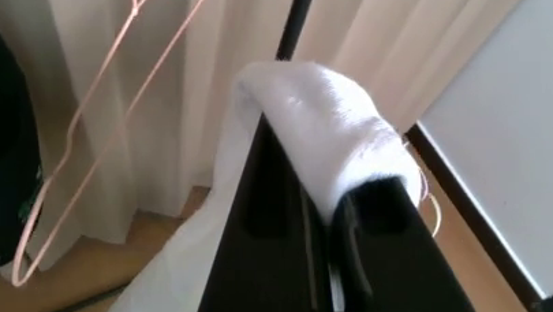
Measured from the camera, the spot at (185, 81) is 0.839 m away.
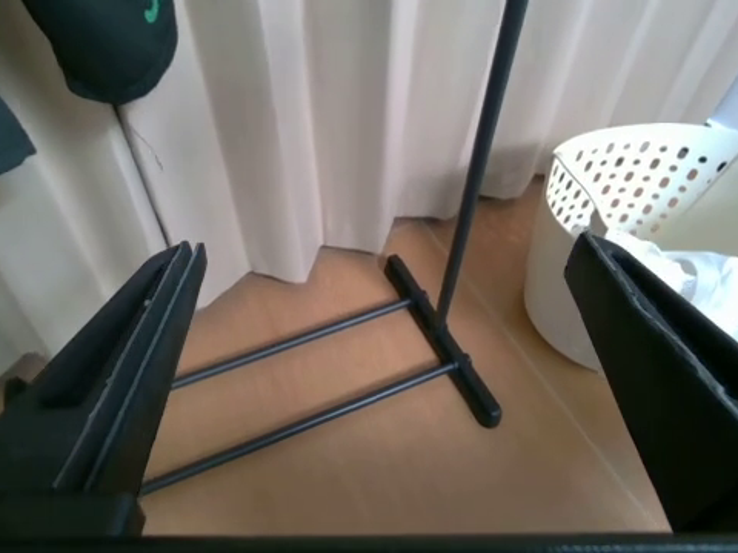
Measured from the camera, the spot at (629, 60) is 1.045 m away.
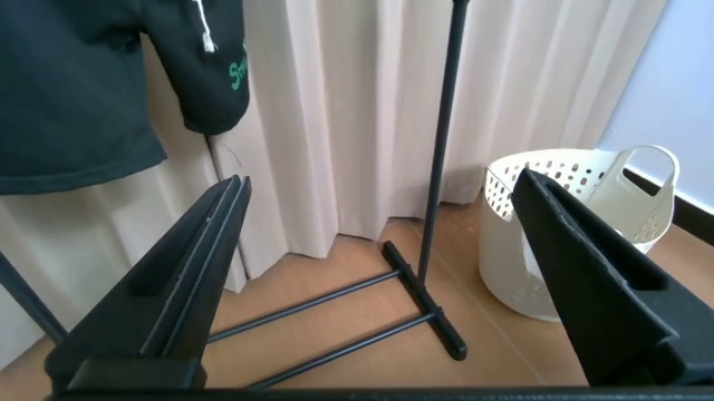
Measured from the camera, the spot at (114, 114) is 0.367 m away.
